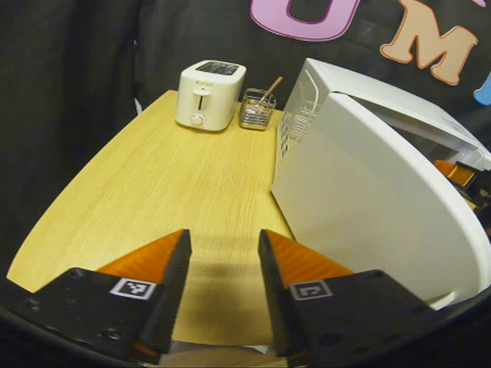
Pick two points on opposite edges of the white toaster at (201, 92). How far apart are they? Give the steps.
Real size ≈ 12.7 cm
Endpoints: (179, 88), (237, 100)
Size in pixels = √((237 − 179)² + (100 − 88)²) = 59 px
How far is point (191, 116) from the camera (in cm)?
48.7
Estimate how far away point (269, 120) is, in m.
0.561
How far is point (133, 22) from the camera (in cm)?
53.4
